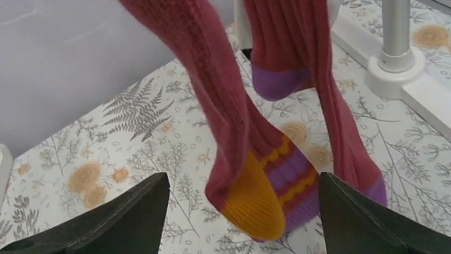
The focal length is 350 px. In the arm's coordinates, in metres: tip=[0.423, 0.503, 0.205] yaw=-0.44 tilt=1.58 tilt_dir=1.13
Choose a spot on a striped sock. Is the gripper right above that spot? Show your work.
Striped sock: at (261, 184)
Going straight down, the gripper lands at: (242, 181)
Offset right in the image ≈ 0.005 m
Offset up in the image ≈ 0.007 m
Image right, in the arm's axes = (cos(yaw), sin(yaw)) = (cos(-0.44), sin(-0.44)) = (0.905, -0.426)
Image up, in the arm's axes = (-sin(yaw), cos(yaw)) = (0.426, 0.905)
Move = offset right × image right + offset up × image up = 0.005 × (0.905, -0.426) + 0.007 × (0.426, 0.905) = (0.008, 0.004) m
Goal = tip + move = (0.423, 0.503) + (0.008, 0.004) = (0.431, 0.507) m
Length of the move = √(0.008² + 0.004²) = 0.009 m
Lined up (within 0.02 m)? 0.009 < 0.02, so yes
